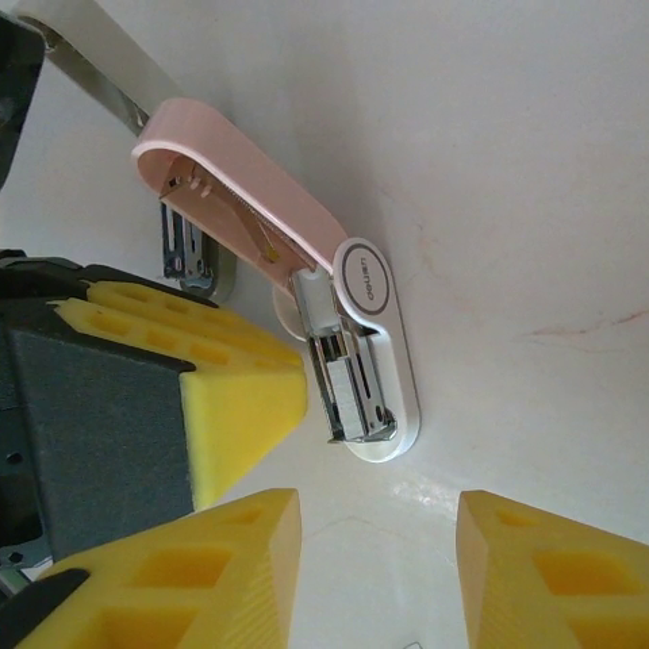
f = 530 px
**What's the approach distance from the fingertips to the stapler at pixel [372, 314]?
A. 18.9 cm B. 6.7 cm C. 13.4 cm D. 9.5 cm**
B.

